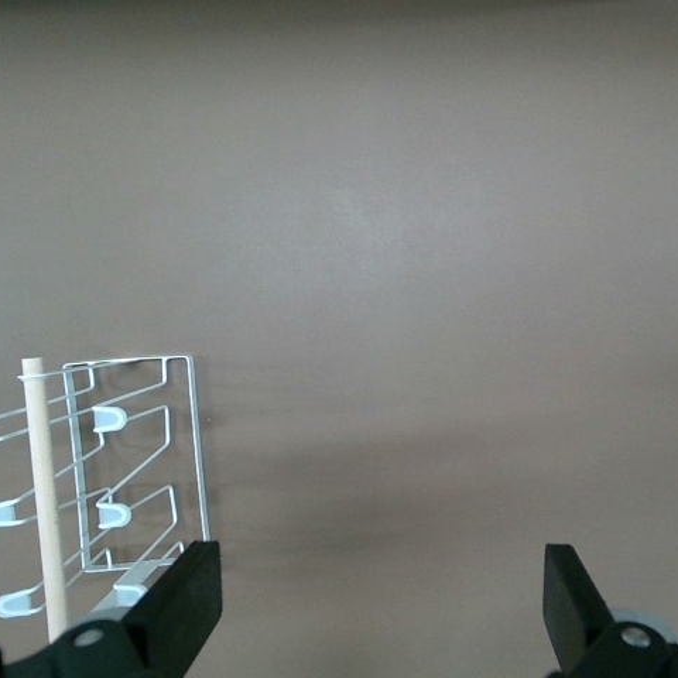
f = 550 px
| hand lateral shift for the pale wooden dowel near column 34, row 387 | Left by 28.6 centimetres. |
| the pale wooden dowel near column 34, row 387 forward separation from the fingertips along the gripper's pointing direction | 25.3 centimetres. |
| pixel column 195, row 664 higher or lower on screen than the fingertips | Lower. |
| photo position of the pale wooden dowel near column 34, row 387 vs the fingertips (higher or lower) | Higher. |
